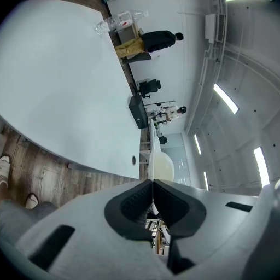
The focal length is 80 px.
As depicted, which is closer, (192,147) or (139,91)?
(139,91)

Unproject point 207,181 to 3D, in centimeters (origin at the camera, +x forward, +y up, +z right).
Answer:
(267.2, -183.5, 286.4)

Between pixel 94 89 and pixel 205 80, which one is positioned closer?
pixel 94 89

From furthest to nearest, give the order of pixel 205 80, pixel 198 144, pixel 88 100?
pixel 198 144 → pixel 205 80 → pixel 88 100

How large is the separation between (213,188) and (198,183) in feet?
2.609

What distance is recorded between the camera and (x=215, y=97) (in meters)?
2.264

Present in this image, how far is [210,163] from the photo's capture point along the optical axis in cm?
313.4

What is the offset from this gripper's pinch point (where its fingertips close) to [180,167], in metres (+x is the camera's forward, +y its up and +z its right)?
(3.887, -1.426, 2.133)

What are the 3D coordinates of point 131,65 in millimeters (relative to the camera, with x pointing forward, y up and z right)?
(2207, 2494, -358)

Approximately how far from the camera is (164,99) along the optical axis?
3177 millimetres

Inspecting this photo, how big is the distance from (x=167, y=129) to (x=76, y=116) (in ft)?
16.176

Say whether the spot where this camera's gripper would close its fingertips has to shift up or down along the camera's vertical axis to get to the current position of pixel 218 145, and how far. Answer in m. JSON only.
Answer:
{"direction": "down", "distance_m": 0.215}

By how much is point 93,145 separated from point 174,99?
3732 millimetres

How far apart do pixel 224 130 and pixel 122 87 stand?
370.7cm

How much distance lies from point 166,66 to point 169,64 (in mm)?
134

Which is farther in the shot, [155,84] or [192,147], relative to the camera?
[192,147]

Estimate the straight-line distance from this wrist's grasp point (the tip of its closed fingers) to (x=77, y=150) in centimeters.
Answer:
20.6

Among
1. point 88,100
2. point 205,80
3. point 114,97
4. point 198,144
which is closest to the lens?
point 88,100

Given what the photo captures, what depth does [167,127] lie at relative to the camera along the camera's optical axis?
4557mm

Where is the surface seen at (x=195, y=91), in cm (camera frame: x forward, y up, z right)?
(265.6, 205.3, 223.7)

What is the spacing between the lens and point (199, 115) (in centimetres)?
323.9

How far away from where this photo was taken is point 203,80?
6.243 feet

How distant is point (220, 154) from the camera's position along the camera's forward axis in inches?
99.63

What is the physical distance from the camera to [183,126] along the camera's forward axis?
4448mm

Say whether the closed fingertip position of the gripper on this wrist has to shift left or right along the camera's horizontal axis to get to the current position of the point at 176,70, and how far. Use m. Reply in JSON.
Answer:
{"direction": "right", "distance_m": 1.168}

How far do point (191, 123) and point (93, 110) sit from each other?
438.7cm

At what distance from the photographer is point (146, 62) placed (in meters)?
2.111
